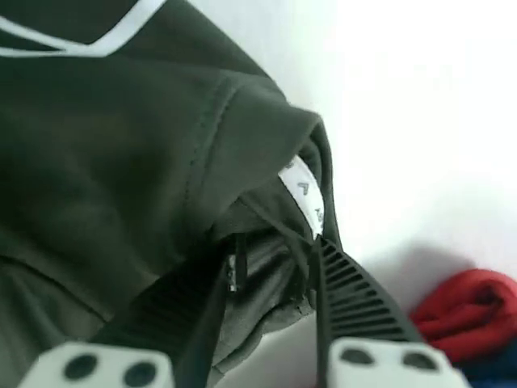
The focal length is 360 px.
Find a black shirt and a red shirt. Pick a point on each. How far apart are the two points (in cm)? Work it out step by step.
Black shirt: pixel (121, 146), depth ≈ 12.7 cm
Red shirt: pixel (465, 314), depth ≈ 13.0 cm
Gap across the image ≈ 13.5 cm
Depth gap = 13.0 − 12.7 = 0.3 cm
Straight-line distance = √(gap across the image² + depth gap²) = √(13.5² + 0.3²) = 13.5 cm
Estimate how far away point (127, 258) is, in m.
0.142
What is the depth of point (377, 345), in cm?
7.8
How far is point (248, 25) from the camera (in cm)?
11.7
